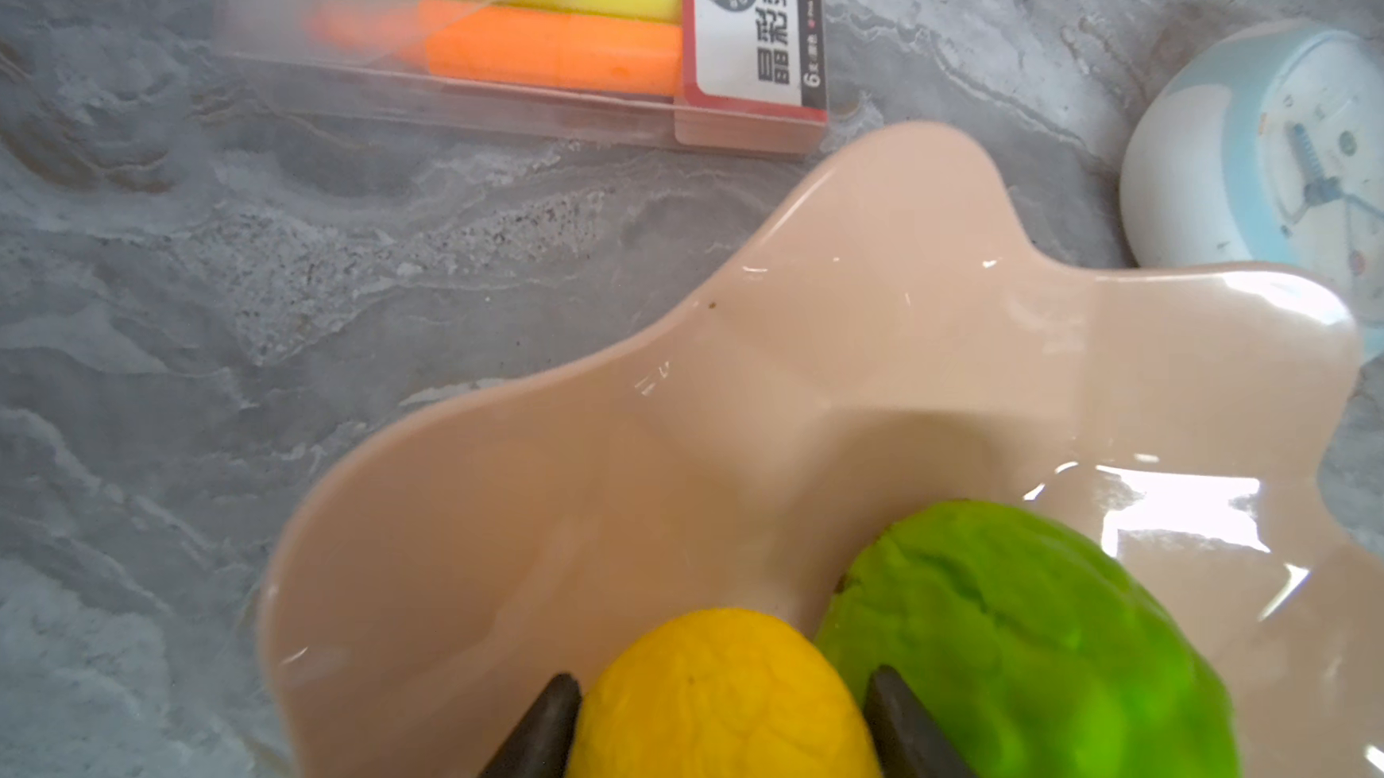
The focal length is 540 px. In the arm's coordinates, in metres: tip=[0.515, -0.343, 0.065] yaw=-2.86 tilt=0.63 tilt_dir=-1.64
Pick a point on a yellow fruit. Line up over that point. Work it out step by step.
Yellow fruit: pixel (715, 745)
Spot straight below the gripper: (717, 705)
Error right in the picture ≈ -0.006 m
Error up in the picture ≈ 0.006 m (measured in the arm's xy plane; from this camera angle, the point appears below the landing spot)
Picture right, in the arm's axes = (cos(yaw), sin(yaw)) = (cos(-2.86), sin(-2.86)) = (-0.961, -0.278)
Picture up, in the arm's axes = (-sin(yaw), cos(yaw)) = (0.278, -0.961)
Move = error right * picture right + error up * picture up = -0.006 * (-0.961, -0.278) + 0.006 * (0.278, -0.961) = (0.007, -0.004) m
Target = tip + move = (0.515, -0.343) + (0.007, -0.004) = (0.522, -0.347) m
Length of the move = sqrt(0.007^2 + (-0.004)^2) = 0.008 m
Lined up to begin with (within 0.02 m)? 0.008 < 0.02, so yes
